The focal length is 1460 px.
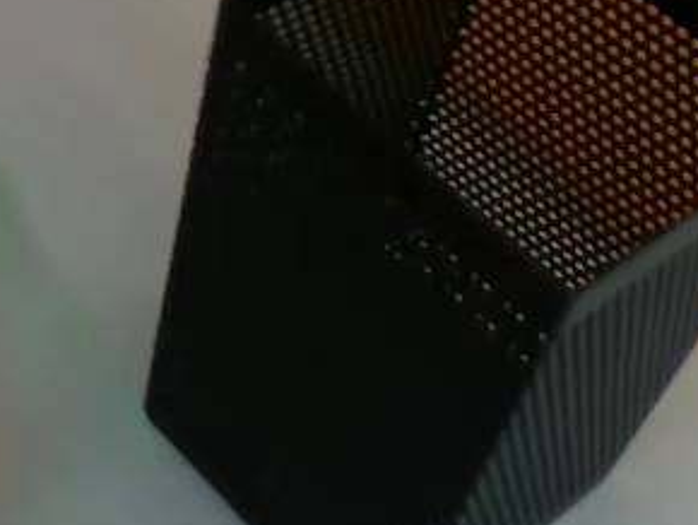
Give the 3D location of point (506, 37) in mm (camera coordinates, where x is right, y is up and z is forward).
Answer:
(29, 42, 277)

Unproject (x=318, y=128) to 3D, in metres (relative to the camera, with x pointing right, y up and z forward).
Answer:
(-0.004, 0.020, 0.215)

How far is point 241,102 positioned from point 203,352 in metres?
0.060

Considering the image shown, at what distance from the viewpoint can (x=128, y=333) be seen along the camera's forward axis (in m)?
0.310

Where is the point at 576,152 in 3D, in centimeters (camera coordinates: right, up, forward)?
(4.2, 2.0, 27.6)

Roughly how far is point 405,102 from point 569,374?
82 millimetres

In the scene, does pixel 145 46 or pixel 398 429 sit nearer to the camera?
pixel 398 429

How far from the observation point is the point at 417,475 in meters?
0.236

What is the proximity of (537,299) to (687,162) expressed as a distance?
0.072 metres

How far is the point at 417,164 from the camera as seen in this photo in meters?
0.204

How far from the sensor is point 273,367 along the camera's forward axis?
25.3cm

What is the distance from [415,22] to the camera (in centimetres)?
26.8

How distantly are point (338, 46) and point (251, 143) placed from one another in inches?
1.27

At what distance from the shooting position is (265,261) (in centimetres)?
23.9

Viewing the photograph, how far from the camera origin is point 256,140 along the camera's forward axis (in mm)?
226

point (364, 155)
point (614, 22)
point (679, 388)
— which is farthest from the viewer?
point (679, 388)

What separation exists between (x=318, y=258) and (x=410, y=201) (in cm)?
2.6

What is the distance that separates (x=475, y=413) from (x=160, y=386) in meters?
0.088

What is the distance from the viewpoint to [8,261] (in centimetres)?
24.7

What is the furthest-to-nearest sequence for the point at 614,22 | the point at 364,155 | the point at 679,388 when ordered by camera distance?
the point at 679,388
the point at 614,22
the point at 364,155

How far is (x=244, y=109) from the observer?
0.225m
